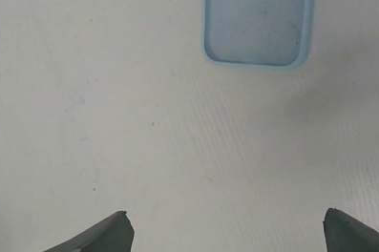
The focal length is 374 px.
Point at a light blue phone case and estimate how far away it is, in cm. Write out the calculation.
Position in the image: (259, 6)
Opposite edges: (205, 1), (314, 3)
Size in pixels = √((314 - 205)² + (3 - 1)²) = 109 px
Real size ≈ 7.8 cm
Distance = focal length × real size / size in pixels = 374 × 7.8 / 109 = 26.8 cm
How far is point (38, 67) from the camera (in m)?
0.351
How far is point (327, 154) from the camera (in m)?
0.264
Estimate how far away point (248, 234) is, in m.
0.313
